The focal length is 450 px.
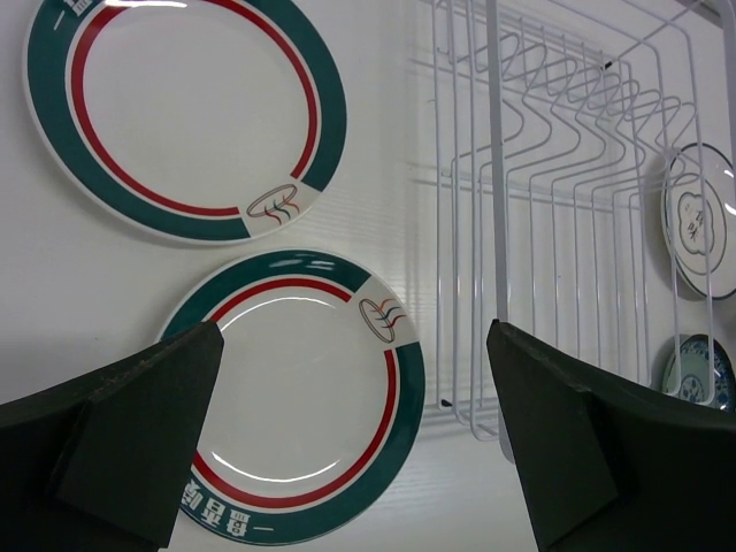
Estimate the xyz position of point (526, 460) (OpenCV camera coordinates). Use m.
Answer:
(0.040, 0.048, 0.117)

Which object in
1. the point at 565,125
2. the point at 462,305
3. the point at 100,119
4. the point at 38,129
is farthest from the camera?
the point at 565,125

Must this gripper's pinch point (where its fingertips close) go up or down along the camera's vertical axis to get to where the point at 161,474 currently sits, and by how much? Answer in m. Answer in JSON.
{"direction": "down", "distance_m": 0.030}

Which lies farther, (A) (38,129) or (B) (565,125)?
(B) (565,125)

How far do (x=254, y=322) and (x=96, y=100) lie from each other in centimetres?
17.2

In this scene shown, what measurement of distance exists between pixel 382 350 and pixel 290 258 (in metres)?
0.103

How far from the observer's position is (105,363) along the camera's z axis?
27.3 centimetres

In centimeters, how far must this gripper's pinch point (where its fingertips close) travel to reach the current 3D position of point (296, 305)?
18.7

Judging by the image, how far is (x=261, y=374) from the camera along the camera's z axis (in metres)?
0.314

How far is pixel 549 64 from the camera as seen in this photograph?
47.0 cm

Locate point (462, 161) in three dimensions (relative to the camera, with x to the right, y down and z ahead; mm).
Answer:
(83, -106, 414)

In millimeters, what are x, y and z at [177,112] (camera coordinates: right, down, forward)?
(-131, -111, 302)

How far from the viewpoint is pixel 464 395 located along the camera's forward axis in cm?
39.2

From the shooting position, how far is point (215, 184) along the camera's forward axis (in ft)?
1.010

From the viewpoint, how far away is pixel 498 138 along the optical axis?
0.981 ft

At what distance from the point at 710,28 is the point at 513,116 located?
17.13 inches

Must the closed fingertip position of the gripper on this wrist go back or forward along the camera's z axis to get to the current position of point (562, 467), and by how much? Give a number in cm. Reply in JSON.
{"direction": "back", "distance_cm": 5.5}

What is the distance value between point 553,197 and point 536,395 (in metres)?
0.395

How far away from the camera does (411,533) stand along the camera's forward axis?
35.7 cm

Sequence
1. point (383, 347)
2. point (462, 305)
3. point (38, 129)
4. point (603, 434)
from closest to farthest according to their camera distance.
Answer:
point (603, 434) → point (38, 129) → point (383, 347) → point (462, 305)

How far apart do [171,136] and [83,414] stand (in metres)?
0.262

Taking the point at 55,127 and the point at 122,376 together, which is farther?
the point at 55,127

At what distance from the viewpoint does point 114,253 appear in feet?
0.919

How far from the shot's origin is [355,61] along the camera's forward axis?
0.371 meters

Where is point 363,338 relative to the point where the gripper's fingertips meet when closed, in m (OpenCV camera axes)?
(0.000, 0.030, 0.202)

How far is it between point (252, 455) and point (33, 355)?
0.146 meters

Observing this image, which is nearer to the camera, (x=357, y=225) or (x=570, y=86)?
(x=357, y=225)
